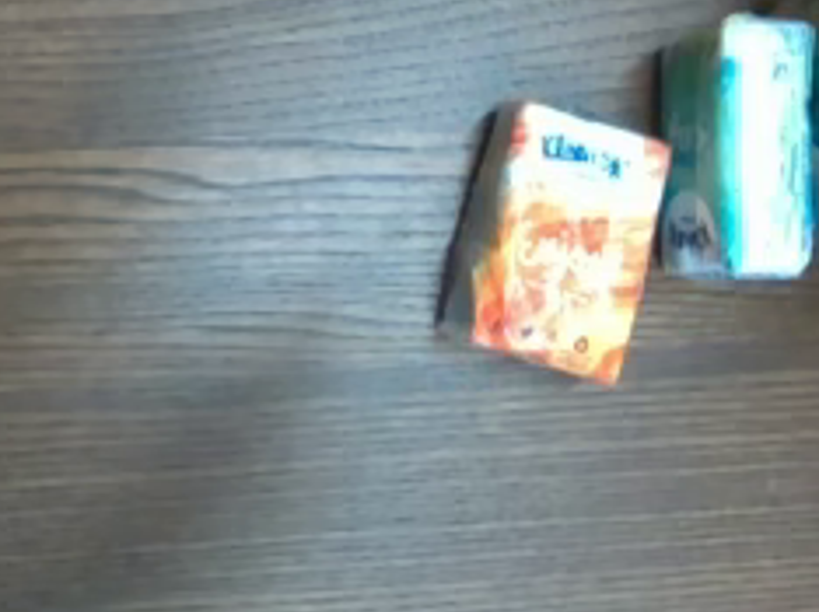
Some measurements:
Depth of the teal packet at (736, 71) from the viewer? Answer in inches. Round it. 13 in
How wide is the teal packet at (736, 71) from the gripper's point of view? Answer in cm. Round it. 4 cm
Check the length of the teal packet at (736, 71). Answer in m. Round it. 0.07 m
